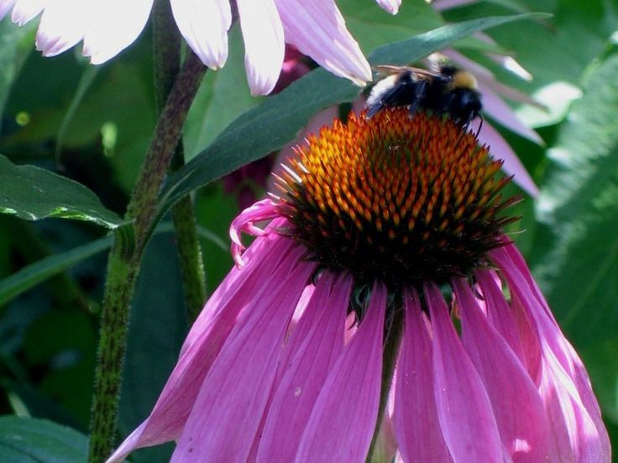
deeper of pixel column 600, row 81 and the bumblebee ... pixel column 600, row 81
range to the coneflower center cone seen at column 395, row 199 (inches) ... 8.0
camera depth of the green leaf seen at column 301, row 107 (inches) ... 7.9
